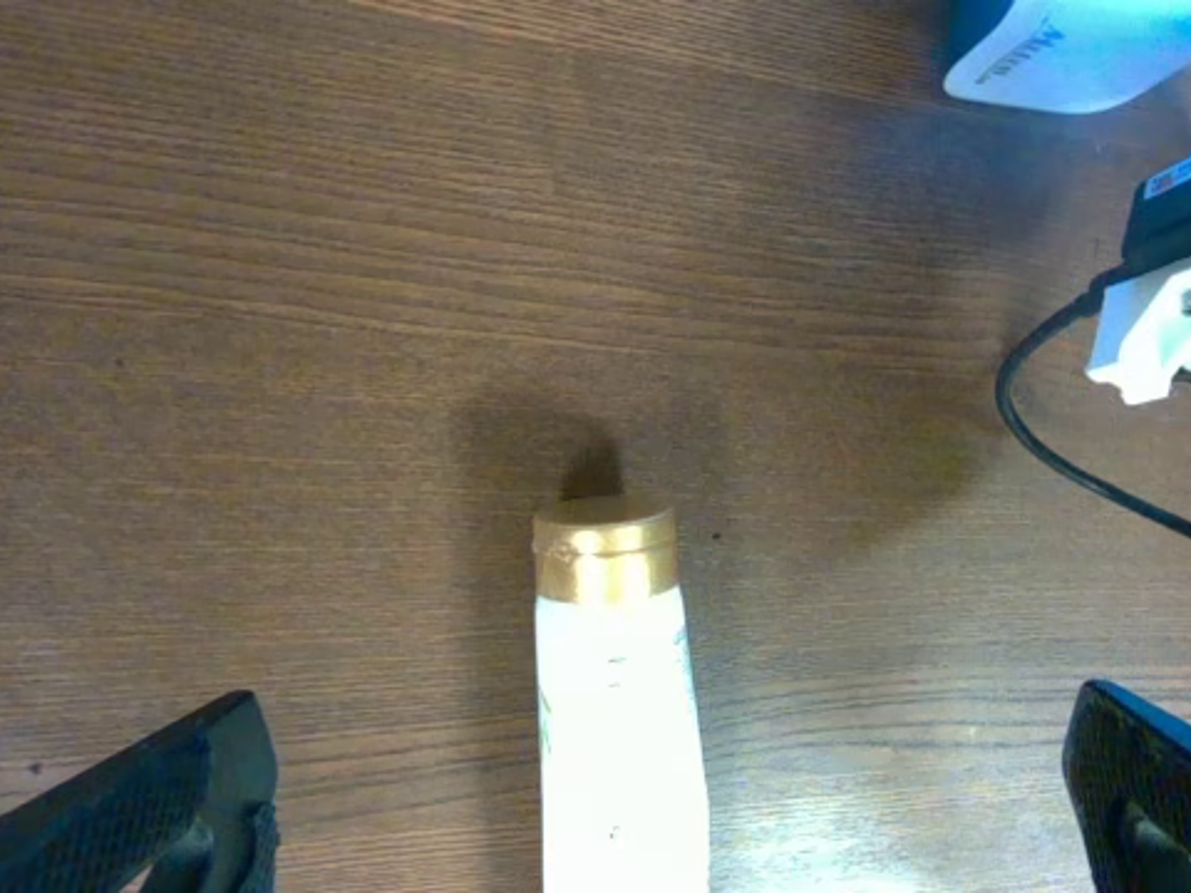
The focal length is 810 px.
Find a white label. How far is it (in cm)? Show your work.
Location: (626, 827)
Edge pixels: (542, 745), (698, 740)
Size in the image = sqrt((698 - 542)^2 + (745 - 740)^2) = 156 px
Real size ≈ 5.1 cm
Distance from the camera = focal length * real size / size in the image = 810 * 5.1 / 156 = 26.5 cm
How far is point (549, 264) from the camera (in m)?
0.286
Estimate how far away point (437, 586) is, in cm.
28.3
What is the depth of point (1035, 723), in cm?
36.8
